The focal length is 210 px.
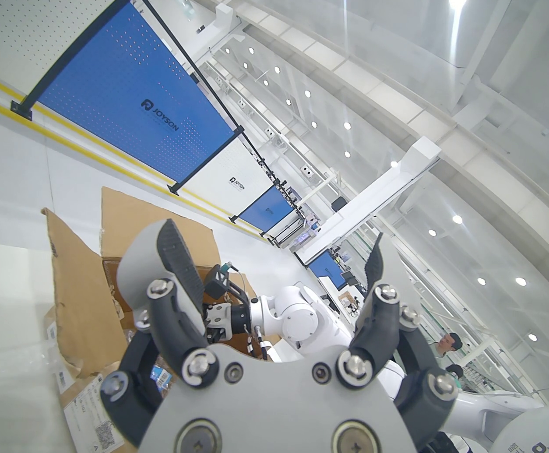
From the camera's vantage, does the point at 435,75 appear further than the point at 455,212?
No

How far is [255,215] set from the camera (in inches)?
168.04

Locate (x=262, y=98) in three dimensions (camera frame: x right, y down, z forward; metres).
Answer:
(-0.620, -6.763, 10.892)

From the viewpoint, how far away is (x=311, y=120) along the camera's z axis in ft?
34.27

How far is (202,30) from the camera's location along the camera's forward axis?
983.3cm

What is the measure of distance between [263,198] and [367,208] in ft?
15.96

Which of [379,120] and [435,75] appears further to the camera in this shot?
[379,120]

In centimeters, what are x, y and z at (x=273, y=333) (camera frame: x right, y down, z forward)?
(-0.1, 21.1, 40.8)

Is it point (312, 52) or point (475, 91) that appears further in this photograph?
point (312, 52)

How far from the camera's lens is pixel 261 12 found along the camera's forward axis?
9.28 metres

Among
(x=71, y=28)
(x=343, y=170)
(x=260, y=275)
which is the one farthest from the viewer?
(x=343, y=170)

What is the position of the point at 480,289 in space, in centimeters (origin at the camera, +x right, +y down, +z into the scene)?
(843.4, 260.1, 788.8)

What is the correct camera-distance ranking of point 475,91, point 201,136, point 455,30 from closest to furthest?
point 201,136 < point 455,30 < point 475,91

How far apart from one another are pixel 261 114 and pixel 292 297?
11454mm

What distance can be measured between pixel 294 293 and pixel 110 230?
1.153 ft

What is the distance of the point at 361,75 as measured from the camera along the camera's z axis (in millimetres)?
7391

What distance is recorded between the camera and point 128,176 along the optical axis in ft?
6.46

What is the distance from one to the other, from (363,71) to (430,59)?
2.32m

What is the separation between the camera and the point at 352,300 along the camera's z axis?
2.73 meters

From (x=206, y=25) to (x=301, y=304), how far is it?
569.34 inches

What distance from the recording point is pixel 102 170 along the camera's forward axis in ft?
5.60

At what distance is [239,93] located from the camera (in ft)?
34.58

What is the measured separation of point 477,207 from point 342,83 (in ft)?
21.46
